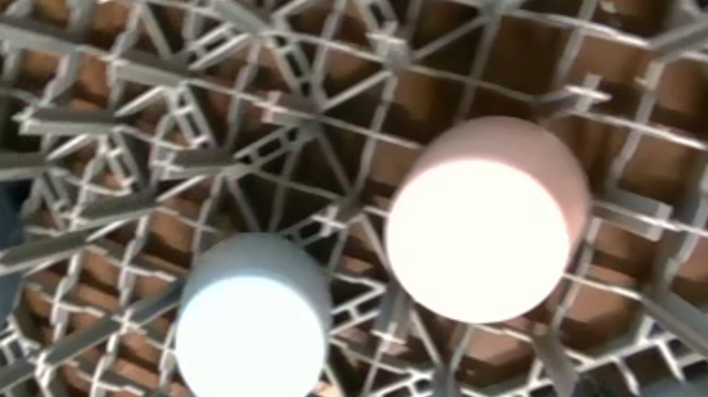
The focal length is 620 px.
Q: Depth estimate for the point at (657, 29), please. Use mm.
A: 312 mm from the camera.
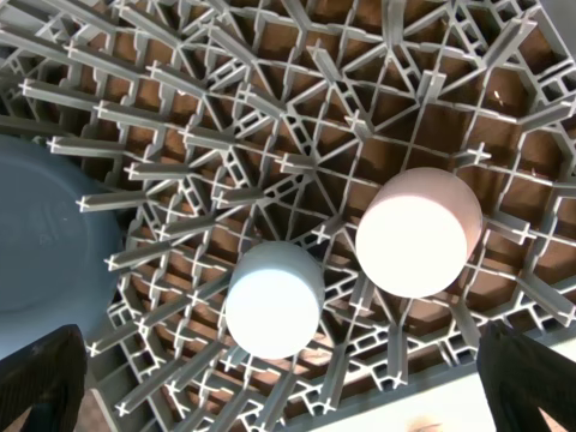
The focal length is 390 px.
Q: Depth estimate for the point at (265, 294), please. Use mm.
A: 233 mm from the camera.
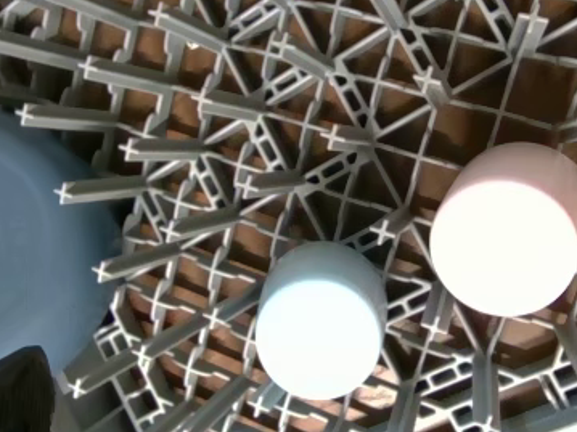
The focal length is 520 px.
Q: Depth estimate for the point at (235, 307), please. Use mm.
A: 306 mm from the camera.
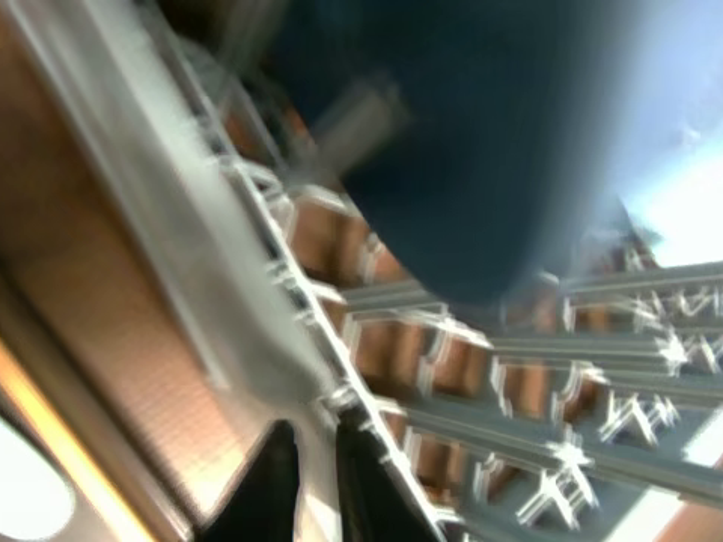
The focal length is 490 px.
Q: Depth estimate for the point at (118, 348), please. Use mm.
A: 166 mm from the camera.
